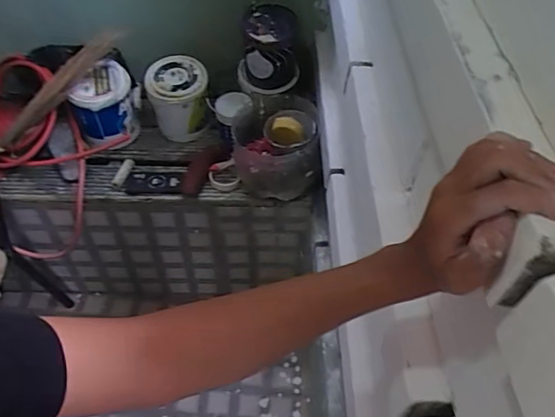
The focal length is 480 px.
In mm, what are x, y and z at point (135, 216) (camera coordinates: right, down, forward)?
(-401, 22, 1350)

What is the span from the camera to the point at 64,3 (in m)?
1.24

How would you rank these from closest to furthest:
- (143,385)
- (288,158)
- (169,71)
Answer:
(143,385)
(288,158)
(169,71)

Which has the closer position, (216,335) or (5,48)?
(216,335)

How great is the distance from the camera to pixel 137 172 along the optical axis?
1354 millimetres

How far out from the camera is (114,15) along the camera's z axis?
123.5 centimetres

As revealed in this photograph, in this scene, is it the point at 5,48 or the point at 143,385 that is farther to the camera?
the point at 5,48

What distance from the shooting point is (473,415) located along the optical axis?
1.600 ft

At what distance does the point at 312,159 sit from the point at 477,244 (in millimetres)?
922

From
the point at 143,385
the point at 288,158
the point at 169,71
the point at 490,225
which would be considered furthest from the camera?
the point at 169,71

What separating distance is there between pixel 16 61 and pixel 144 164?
447 mm

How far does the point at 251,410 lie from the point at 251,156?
806 mm

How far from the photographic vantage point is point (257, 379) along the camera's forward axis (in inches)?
60.55

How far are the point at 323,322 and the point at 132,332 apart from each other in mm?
159

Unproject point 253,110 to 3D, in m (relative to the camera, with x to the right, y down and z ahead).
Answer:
(-0.065, -0.265, 1.294)

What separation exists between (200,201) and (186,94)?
0.989 ft

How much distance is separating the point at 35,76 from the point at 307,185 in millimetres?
820

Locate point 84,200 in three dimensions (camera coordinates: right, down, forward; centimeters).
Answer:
(-52.6, -2.1, 130.6)

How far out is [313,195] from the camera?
1337 mm

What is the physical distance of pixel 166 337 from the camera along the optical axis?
1.315 ft

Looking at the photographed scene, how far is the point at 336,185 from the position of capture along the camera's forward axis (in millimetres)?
1122

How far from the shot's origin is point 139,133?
1430mm
